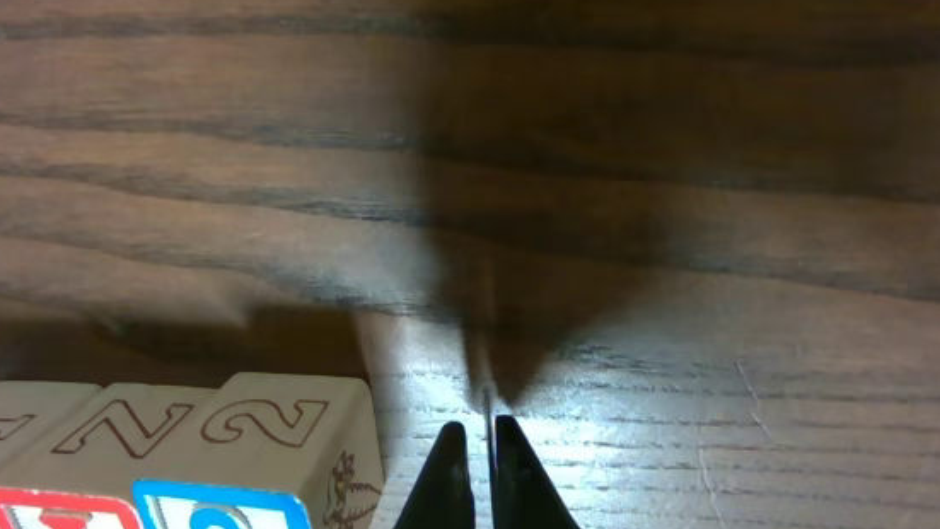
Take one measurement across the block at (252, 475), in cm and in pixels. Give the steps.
Real size ~ 4.0 cm
Edge pixels: (156, 475), (381, 475)
Size in the image = 381 - 156 = 225 px
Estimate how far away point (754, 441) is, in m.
0.098
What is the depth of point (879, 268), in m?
0.083
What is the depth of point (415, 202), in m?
0.092
